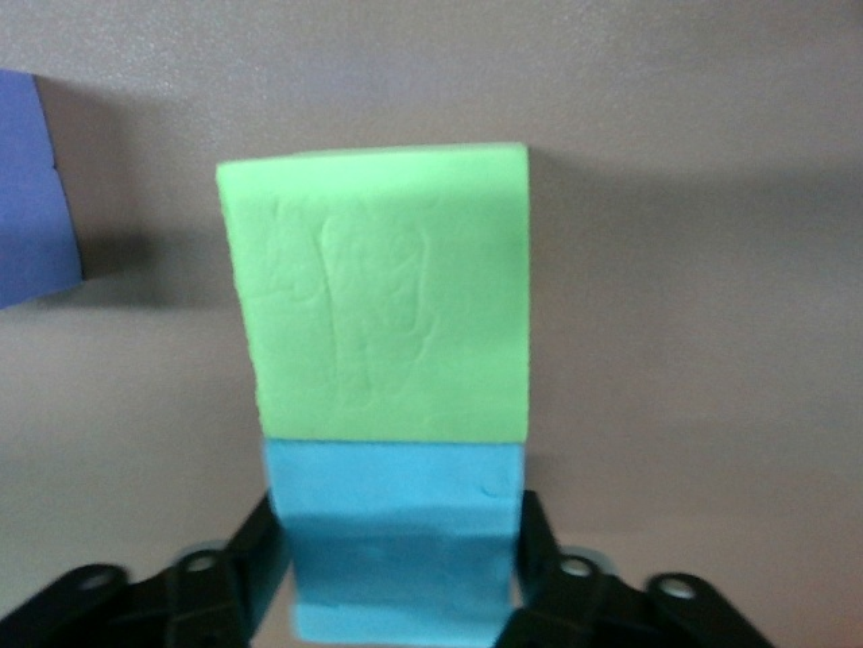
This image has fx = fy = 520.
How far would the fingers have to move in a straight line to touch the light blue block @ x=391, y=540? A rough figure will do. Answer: 4 cm
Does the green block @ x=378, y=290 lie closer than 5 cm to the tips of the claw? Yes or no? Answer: no
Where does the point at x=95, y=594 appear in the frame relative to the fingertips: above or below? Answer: below
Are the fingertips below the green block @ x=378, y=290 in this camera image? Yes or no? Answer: yes
